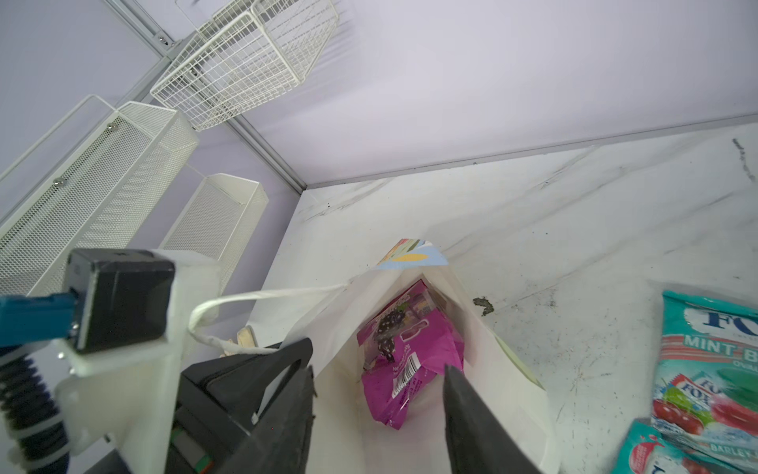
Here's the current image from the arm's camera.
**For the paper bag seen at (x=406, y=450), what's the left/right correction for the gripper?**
Right 3.4 cm.

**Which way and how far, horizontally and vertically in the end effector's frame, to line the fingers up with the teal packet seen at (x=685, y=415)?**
Right 29.9 cm; down 17.5 cm.

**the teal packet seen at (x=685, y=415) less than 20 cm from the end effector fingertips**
No.

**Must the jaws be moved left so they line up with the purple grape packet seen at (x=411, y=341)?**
No.

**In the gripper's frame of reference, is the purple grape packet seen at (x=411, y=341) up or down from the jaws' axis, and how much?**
Down 15.4 cm.

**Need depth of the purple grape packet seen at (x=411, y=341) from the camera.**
30.6 cm.

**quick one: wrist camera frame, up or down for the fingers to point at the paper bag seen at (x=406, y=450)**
Down.

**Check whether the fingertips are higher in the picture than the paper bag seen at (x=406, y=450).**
Yes.

